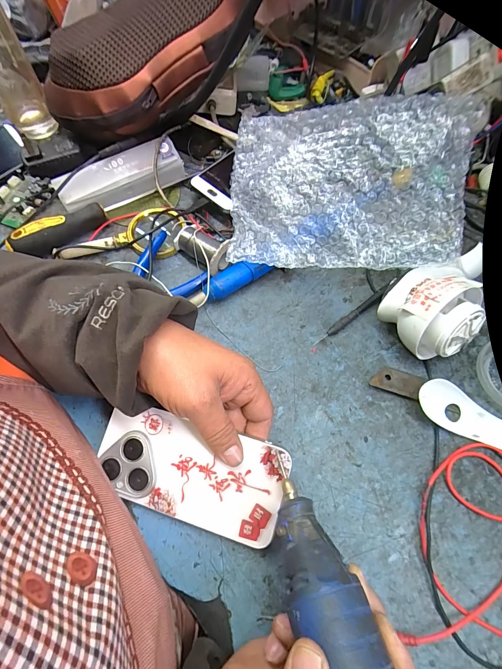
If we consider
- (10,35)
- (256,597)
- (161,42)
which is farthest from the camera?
(10,35)

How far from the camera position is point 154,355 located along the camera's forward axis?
226 millimetres

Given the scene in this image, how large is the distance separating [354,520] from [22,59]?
70.2 cm

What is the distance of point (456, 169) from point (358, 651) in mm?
361

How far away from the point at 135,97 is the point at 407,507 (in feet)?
1.642

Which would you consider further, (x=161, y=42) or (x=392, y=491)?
(x=161, y=42)

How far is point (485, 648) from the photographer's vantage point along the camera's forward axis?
0.776 feet

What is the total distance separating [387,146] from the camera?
11.58 inches

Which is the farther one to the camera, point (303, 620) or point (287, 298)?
point (287, 298)

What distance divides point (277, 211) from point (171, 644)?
35.6 cm

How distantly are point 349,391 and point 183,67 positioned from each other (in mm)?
412

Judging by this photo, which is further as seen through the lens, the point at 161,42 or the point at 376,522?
the point at 161,42

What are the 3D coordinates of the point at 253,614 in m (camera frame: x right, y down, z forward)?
(0.002, 0.213, 0.242)

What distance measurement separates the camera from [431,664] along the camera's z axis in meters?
0.232

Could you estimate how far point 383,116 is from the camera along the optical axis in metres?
0.292

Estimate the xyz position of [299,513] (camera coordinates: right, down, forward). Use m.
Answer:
(0.032, 0.120, 0.212)

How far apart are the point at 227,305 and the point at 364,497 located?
0.229 metres

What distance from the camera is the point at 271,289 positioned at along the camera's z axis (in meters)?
0.366

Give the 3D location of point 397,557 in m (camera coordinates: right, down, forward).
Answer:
(0.120, 0.182, 0.259)

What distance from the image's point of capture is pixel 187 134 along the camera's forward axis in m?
0.439

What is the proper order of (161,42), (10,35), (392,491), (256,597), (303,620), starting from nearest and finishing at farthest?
1. (303,620)
2. (256,597)
3. (392,491)
4. (161,42)
5. (10,35)

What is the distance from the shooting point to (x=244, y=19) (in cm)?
30.2

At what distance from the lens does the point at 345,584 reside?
177 mm
